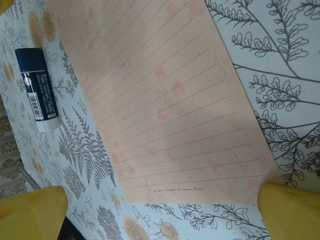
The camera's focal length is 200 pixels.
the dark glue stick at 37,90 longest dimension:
9.5 centimeters
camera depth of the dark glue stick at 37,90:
22.2 centimeters
